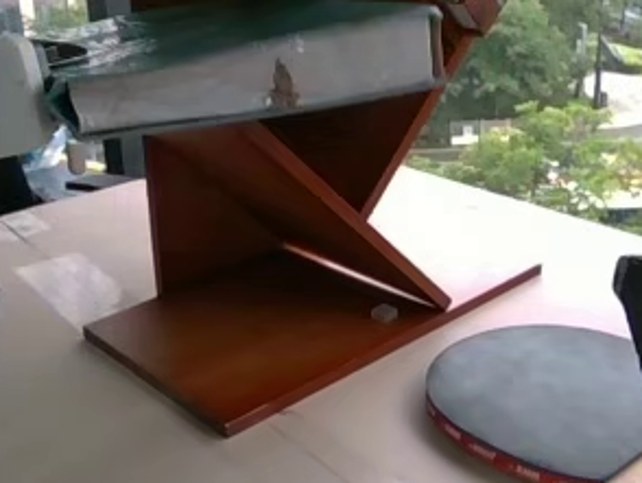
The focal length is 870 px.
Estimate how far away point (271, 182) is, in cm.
48.4
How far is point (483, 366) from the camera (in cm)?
45.5
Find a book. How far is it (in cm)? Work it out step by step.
Position in the image: (236, 60)
Endpoints: (55, 79), (437, 40)
Size in pixels = √((437 − 55)² + (79 − 40)²) = 384 px
True size ≈ 15.8 cm
Depth = focal length × true size ÷ size in pixels = 870 × 15.8 ÷ 384 = 35.8 cm
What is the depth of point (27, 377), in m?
0.513
